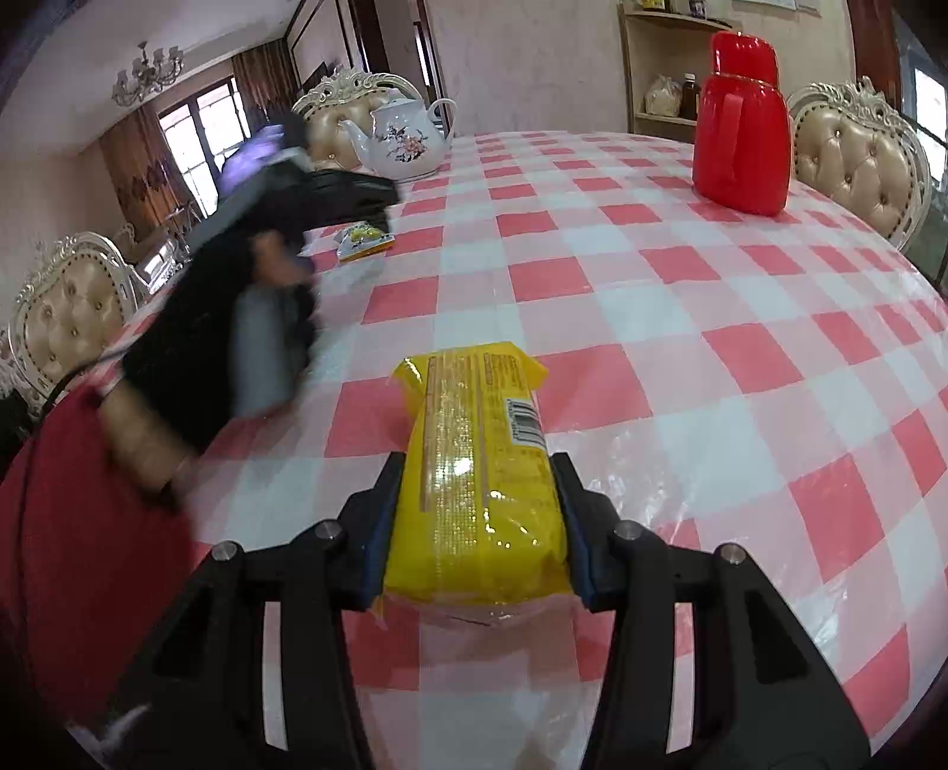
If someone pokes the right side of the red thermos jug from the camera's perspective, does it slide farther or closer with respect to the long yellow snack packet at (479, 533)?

closer

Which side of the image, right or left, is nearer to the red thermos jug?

right

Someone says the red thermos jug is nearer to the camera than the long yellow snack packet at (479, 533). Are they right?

no

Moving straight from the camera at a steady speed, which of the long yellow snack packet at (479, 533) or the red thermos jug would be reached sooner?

the long yellow snack packet

